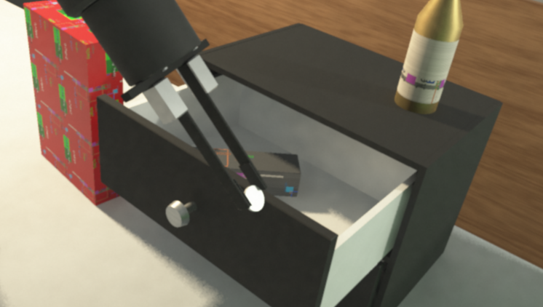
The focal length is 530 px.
- Estimate depth: the bottle at (431,49). [centimeters] Roughly is fine. Digits only.
= 62
- distance from the box at (70,94) to the bottle at (431,49)? [centimeters] Roughly is fine. Digits only.
= 52
- How far away does the box at (70,94) sit from the point where this was shot? [centimeters] Roughly is fine. Digits only.
= 80
